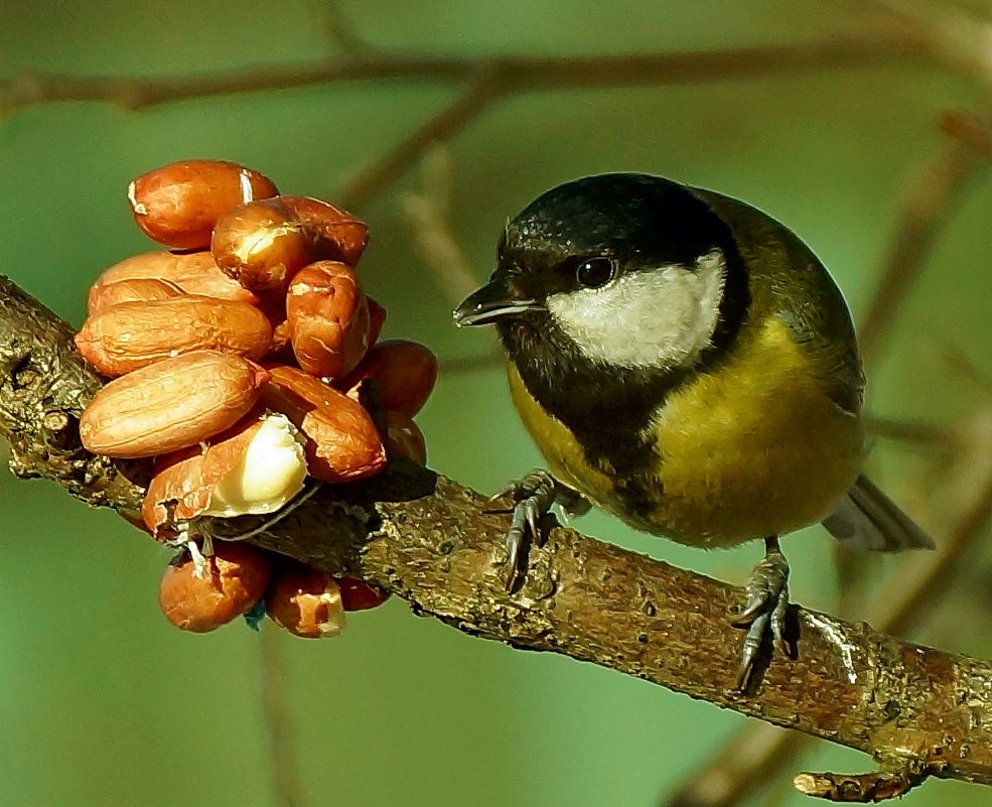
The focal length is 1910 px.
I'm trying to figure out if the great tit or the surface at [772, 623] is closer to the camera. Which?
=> the surface at [772, 623]
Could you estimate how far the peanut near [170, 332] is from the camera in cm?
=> 17.1 cm
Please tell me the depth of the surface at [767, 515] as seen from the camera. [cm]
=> 23.7 cm
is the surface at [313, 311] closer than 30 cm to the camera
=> yes
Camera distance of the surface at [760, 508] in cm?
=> 23.5 cm
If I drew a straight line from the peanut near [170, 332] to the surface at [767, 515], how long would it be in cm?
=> 9.4 cm
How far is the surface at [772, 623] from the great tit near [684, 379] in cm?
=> 4.3 cm
